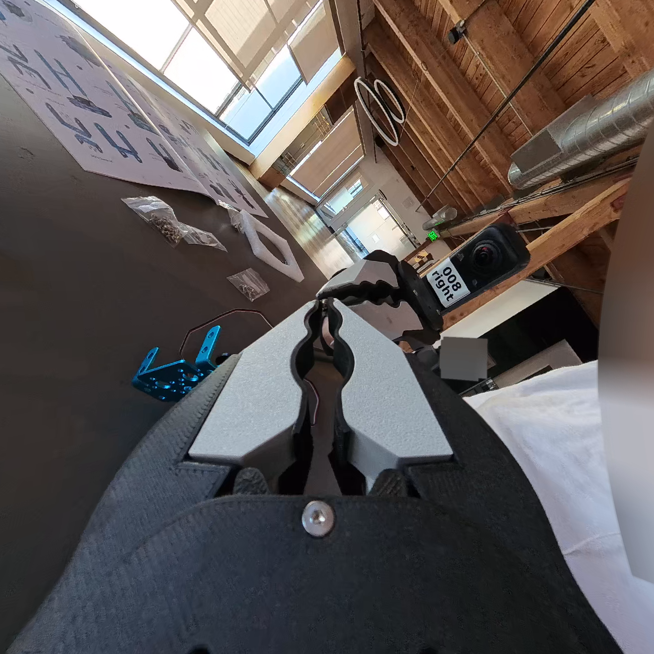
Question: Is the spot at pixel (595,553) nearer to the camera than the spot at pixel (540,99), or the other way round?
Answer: the spot at pixel (595,553)

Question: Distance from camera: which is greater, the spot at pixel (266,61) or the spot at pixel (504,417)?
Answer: the spot at pixel (266,61)

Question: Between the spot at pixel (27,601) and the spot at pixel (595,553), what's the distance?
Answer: 10.3in

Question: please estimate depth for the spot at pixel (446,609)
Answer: 1.6in

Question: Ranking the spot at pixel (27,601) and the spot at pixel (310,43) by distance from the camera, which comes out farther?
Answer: the spot at pixel (310,43)

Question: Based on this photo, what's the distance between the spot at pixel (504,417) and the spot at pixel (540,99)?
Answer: 160.0in

